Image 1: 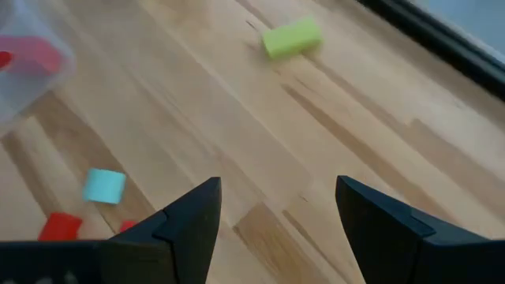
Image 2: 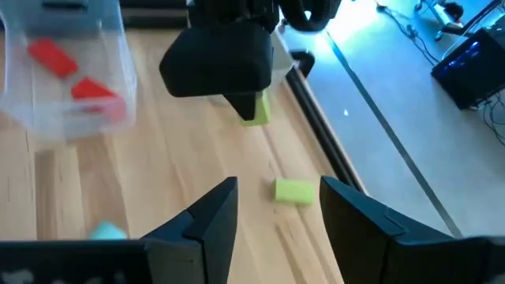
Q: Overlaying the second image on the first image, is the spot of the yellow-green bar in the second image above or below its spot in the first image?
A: below
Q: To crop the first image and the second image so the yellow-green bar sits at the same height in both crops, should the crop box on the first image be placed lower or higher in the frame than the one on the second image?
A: higher
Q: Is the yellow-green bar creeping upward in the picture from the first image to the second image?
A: no
